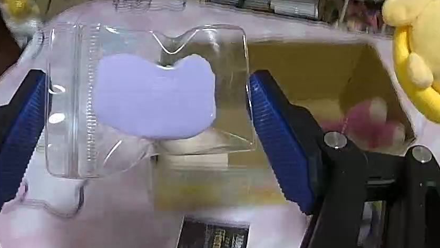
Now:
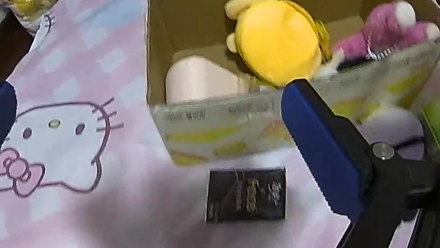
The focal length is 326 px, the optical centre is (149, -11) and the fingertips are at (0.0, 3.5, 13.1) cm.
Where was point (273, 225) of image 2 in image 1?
out of view
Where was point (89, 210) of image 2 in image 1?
[67, 234]
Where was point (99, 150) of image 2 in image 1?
[84, 180]
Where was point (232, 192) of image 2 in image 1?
[201, 240]
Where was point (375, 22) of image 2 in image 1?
[354, 117]
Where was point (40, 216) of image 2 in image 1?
[20, 232]
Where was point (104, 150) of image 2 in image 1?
[89, 182]
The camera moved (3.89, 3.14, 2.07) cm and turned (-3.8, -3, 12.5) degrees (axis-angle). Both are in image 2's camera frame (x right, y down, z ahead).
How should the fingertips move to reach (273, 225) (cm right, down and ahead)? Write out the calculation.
In image 1: out of view, so can't triangulate
Depth ≈ 19.4 cm
Right of the camera ≈ 9.8 cm
Down from the camera ≈ 18.7 cm
From the fingertips = (right, down, depth) − fingertips = (9.8, 18.7, 19.4) − (0.0, 3.5, 13.1) = (9.8, 15.2, 6.3) cm
Would the fingertips close on that exact spot? no
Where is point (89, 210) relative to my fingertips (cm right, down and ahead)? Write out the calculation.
In image 1: (67, 234)
Lens distortion: too large to triangulate
Depth ≈ 24.0 cm
Right of the camera ≈ -5.3 cm
Down from the camera ≈ 19.8 cm
From the fingertips = (right, down, depth) − fingertips = (-5.3, 19.8, 24.0) − (0.0, 3.5, 13.1) = (-5.3, 16.3, 10.9) cm
Would the fingertips close on that exact spot? no
